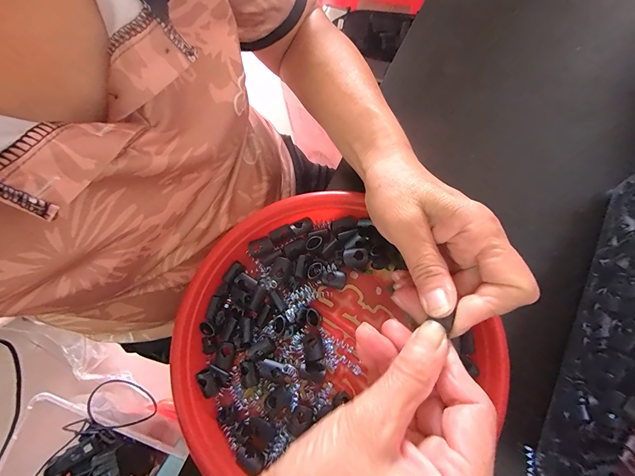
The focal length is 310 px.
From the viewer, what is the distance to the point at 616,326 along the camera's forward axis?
0.201 metres

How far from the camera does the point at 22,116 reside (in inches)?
6.10

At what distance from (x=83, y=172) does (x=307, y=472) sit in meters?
0.176

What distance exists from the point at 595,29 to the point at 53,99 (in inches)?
18.35

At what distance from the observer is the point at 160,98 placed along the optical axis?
0.204 metres

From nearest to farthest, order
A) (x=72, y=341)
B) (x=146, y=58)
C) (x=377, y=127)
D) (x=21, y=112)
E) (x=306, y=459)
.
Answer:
(x=306, y=459) → (x=21, y=112) → (x=146, y=58) → (x=377, y=127) → (x=72, y=341)

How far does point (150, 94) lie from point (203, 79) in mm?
65

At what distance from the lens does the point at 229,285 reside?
0.863ft

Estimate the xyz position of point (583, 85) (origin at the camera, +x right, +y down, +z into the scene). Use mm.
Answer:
(269, -154, 316)

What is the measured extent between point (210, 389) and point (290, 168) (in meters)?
0.266

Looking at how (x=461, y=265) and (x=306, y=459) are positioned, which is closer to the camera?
(x=306, y=459)

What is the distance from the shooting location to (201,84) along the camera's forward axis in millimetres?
235

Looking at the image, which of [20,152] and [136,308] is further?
[136,308]

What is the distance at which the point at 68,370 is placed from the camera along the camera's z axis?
97.9 cm

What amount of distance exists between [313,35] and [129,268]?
261 millimetres

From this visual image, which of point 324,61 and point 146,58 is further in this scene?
point 324,61

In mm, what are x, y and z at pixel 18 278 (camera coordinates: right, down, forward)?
(-171, 23, 178)

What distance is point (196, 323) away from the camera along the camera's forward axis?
0.816 feet

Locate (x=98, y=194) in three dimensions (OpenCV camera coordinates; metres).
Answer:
(-0.140, -0.028, 0.200)

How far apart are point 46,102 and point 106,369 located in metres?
1.083

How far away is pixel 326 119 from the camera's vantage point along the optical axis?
28.9cm

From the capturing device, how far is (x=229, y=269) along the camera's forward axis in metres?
0.265

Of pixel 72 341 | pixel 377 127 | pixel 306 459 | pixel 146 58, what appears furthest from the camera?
pixel 72 341
